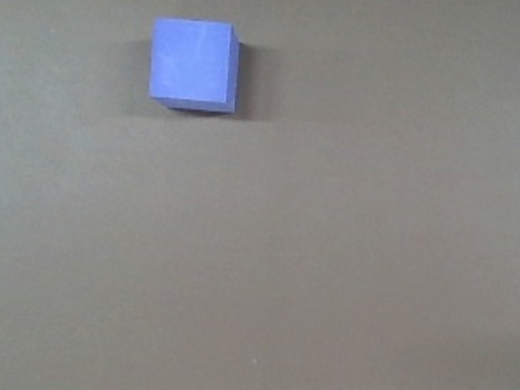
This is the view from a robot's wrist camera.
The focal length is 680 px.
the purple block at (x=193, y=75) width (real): 6.5 centimeters.
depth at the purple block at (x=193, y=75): 51.4 centimeters.
